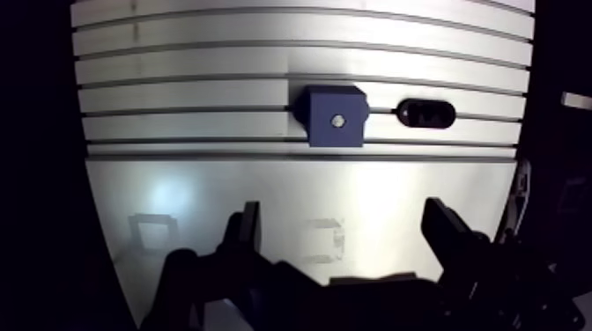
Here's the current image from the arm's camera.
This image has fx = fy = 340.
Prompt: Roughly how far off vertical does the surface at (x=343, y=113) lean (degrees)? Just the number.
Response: 85

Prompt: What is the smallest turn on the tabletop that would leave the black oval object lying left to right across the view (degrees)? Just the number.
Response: 0

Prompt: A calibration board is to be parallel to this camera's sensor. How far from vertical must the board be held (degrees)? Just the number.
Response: 69

